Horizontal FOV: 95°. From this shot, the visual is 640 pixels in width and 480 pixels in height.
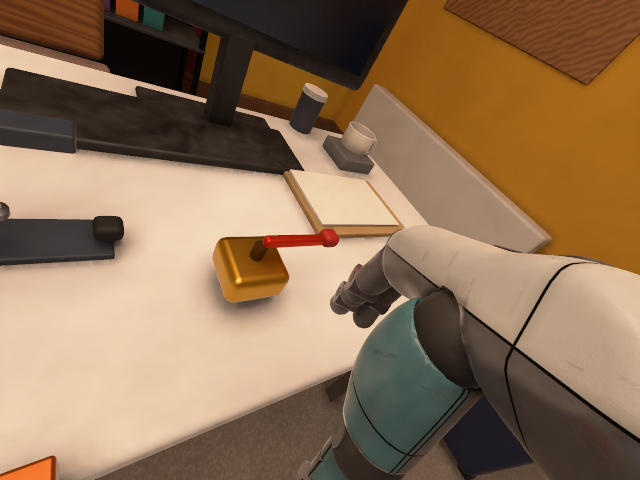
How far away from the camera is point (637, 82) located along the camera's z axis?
4.473ft

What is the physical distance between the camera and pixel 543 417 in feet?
0.195

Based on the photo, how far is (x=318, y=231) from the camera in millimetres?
556

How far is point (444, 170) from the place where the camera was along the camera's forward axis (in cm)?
193.5

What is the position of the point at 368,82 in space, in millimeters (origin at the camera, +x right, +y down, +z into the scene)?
(442, -1435, 2651)

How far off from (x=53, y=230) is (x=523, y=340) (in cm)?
43.7

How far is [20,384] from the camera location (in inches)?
9.50

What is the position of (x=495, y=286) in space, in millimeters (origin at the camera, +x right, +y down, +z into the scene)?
(48, 13, 79)

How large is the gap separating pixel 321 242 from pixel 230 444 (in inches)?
32.53

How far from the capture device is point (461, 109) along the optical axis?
200.4 cm

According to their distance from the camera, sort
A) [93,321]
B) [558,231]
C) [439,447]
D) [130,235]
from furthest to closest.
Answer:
[558,231] > [439,447] > [130,235] > [93,321]

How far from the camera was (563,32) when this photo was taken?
1552mm

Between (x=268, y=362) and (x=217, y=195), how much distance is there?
0.301m

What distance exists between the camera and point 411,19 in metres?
2.287

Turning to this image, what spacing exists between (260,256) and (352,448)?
269 millimetres

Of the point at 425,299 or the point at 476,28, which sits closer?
the point at 425,299

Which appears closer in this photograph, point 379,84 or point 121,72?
point 121,72

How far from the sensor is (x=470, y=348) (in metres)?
0.077

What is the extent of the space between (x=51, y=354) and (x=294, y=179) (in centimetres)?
47.7

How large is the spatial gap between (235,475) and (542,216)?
190.7 centimetres

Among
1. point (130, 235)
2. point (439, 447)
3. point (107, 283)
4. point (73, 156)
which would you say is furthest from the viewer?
point (439, 447)

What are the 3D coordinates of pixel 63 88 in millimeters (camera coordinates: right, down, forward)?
(-427, -252, 484)

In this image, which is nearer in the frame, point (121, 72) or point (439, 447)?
point (439, 447)
